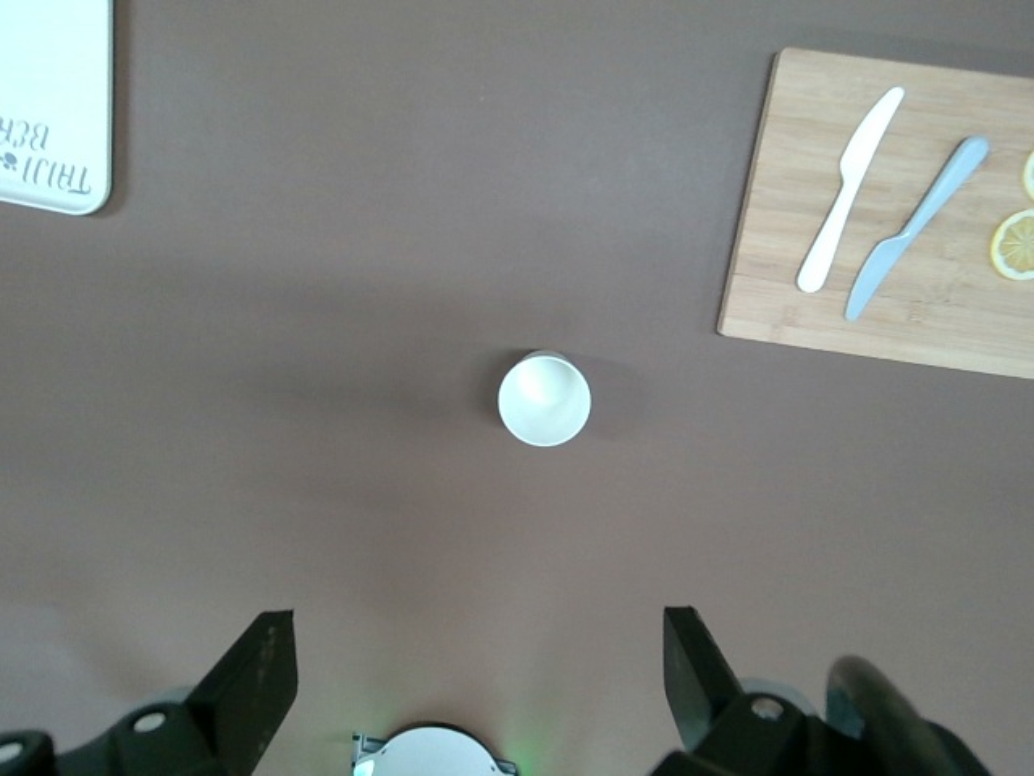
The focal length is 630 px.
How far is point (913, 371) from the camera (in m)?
0.575
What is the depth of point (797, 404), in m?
0.588
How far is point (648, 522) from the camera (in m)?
0.625
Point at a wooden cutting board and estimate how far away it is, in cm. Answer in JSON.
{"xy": [942, 311], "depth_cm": 55.1}
